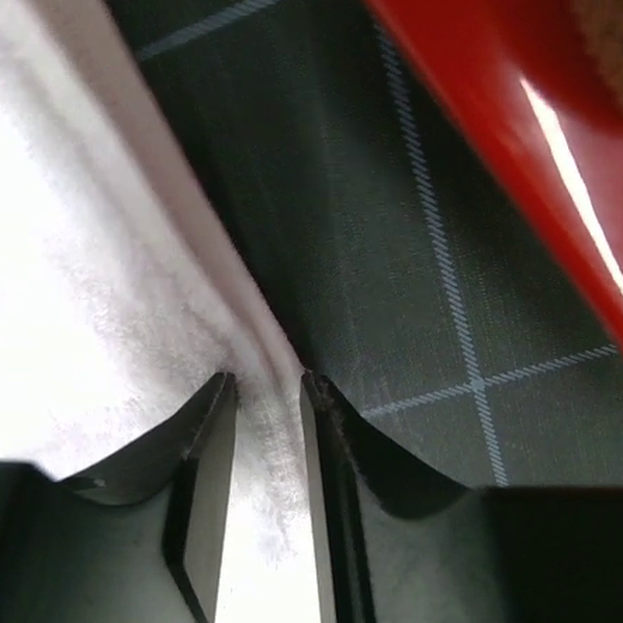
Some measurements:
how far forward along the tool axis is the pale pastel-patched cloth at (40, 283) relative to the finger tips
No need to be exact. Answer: Roughly 2 centimetres ahead of the tips.
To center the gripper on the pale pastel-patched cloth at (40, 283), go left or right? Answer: Pretty sure it's left.
